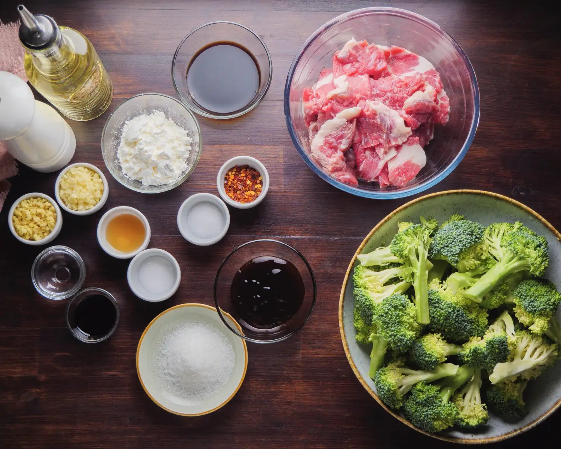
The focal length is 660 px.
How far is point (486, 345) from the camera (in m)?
0.700
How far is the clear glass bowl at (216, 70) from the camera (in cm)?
78.9
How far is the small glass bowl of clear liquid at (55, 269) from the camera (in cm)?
79.2
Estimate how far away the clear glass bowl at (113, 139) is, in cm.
78.0
